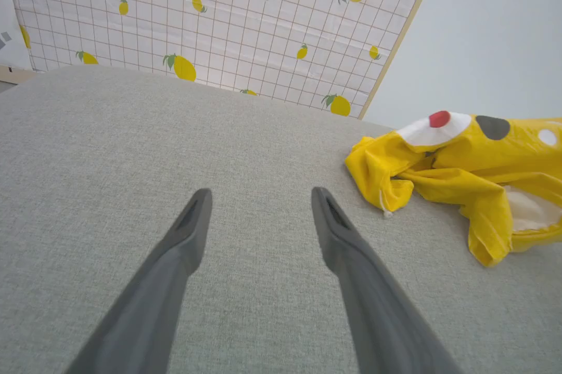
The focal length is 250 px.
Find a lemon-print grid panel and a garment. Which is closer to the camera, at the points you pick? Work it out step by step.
Lemon-print grid panel: pixel (231, 41), depth ≈ 82.3 cm
Garment: pixel (466, 165), depth ≈ 25.6 cm
Compare the depths: 25.6 < 82.3
Answer: garment
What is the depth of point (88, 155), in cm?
23.0
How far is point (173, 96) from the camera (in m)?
0.35
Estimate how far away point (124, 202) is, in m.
0.20
